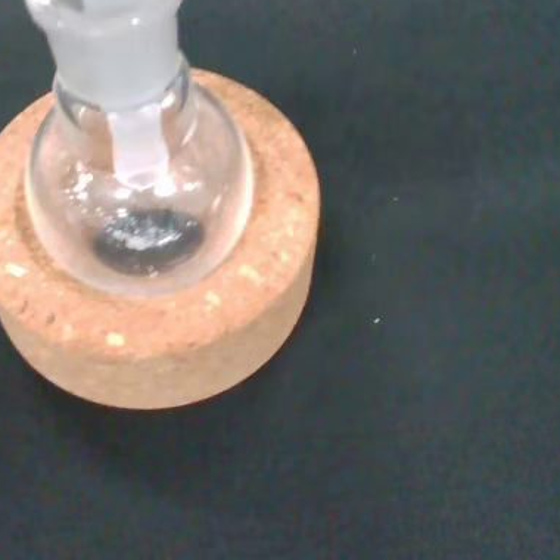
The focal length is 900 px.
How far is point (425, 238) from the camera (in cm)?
23.1
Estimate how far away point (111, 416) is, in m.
0.208
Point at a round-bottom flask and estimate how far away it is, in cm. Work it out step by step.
Pixel: (137, 176)
Edges: (40, 129), (232, 120)
Span in the image = sqrt((232 - 40)**2 + (129 - 120)**2) = 192 px
Actual span ~ 4.2 cm
Distance = focal length * actual span / span in the image = 900 * 4.2 / 192 = 19.7 cm
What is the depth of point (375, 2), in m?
0.280
